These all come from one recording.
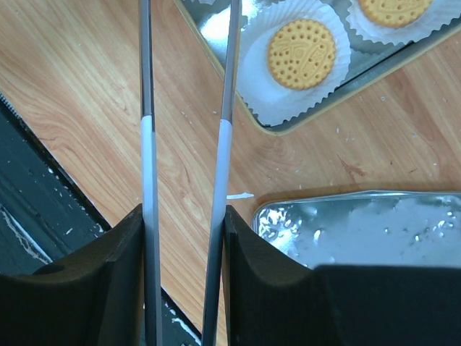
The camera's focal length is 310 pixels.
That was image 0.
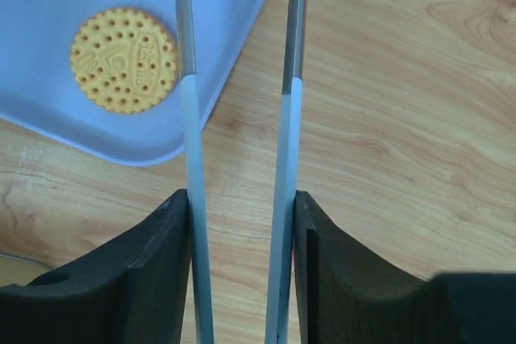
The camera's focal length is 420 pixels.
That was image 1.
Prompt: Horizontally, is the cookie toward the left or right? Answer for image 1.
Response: left

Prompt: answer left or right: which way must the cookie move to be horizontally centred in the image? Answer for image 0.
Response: left

